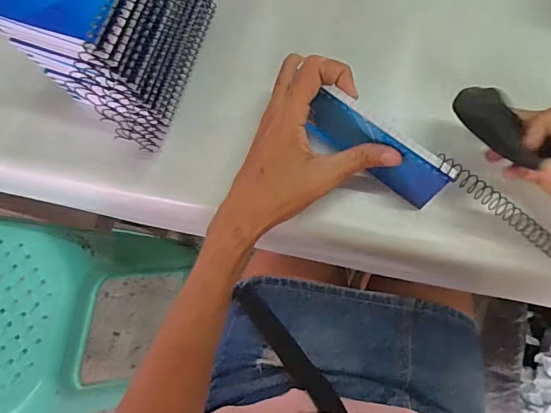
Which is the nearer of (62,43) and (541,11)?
(62,43)

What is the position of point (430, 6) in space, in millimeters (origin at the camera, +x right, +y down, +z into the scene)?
(145, -188, 414)

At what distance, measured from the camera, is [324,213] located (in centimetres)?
37.4

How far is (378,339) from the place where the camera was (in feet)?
1.699

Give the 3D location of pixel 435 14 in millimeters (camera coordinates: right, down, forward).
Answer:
(149, -180, 413)

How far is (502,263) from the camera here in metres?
0.370

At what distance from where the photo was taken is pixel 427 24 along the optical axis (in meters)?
0.412

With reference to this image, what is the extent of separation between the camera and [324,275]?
59.9 cm

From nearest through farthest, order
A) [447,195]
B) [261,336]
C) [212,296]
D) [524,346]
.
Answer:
1. [212,296]
2. [447,195]
3. [261,336]
4. [524,346]

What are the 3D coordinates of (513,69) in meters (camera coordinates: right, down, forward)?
(0.214, -0.124, 0.401)

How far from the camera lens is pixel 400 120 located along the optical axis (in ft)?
1.269

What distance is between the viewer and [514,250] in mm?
364

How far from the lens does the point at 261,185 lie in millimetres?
319

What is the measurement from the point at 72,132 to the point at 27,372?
38.2 centimetres

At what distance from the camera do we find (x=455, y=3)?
41.5 cm

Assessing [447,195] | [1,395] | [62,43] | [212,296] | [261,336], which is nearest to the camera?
[62,43]

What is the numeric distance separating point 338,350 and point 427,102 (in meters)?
0.282

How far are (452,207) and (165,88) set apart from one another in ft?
0.834

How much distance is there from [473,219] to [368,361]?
0.713ft

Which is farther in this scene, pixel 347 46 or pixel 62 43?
pixel 347 46

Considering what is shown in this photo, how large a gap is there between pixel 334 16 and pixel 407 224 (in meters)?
0.201

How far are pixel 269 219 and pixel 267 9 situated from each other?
8.28 inches

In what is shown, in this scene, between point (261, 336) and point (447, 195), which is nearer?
point (447, 195)
